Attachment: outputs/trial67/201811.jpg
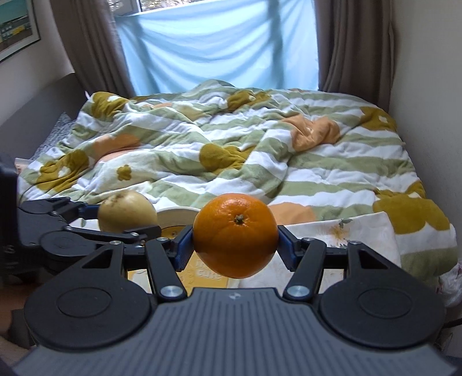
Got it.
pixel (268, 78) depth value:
1293 mm
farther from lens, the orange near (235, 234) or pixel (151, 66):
pixel (151, 66)
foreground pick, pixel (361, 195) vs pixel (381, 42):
pixel (361, 195)
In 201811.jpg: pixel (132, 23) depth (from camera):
1092 mm
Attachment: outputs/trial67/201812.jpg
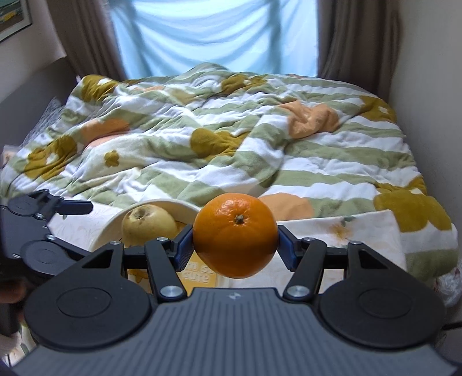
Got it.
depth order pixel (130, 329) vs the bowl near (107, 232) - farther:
the bowl near (107, 232)
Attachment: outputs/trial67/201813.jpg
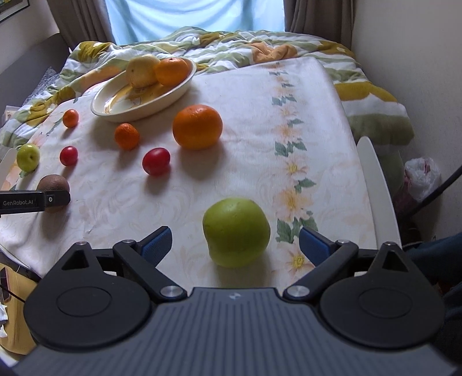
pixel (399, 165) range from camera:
483 mm
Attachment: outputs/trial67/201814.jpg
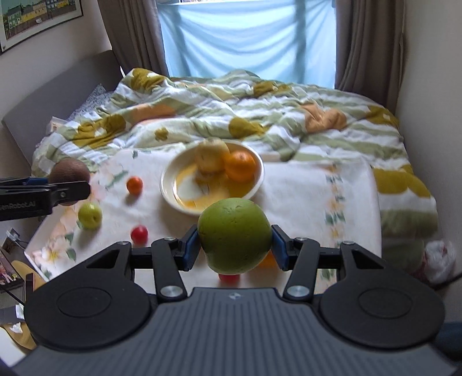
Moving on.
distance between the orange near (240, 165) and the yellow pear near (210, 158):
61 mm
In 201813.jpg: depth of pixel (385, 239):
137 mm
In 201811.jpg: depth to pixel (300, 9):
940 mm
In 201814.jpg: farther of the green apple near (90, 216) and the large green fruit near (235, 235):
the green apple
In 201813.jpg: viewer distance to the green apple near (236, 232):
135 mm
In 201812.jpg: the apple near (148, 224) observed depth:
229 mm
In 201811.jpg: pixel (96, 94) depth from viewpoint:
970 mm
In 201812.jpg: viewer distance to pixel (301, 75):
1230 mm
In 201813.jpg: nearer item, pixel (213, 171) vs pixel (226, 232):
pixel (226, 232)
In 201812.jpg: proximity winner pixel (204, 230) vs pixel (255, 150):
pixel (204, 230)
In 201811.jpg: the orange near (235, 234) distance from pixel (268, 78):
1380 mm
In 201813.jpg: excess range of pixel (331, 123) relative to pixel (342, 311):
205 mm
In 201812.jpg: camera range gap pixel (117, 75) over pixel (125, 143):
518 mm
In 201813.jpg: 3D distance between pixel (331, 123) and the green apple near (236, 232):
196 mm
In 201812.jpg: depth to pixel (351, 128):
672 mm
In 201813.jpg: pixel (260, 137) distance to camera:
253 mm
